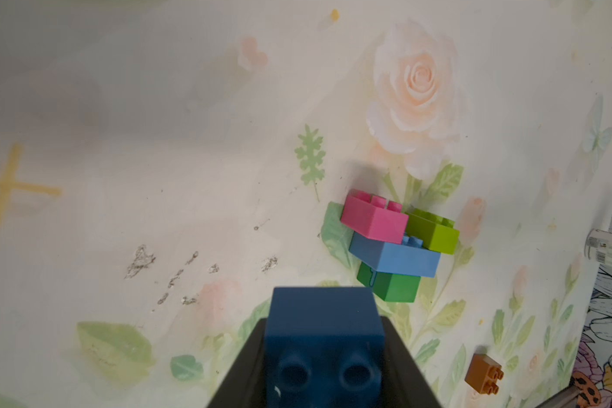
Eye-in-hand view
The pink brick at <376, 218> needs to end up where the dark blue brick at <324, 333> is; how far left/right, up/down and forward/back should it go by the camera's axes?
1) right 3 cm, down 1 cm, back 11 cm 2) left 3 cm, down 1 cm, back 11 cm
2)
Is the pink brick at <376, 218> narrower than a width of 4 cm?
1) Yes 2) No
1)
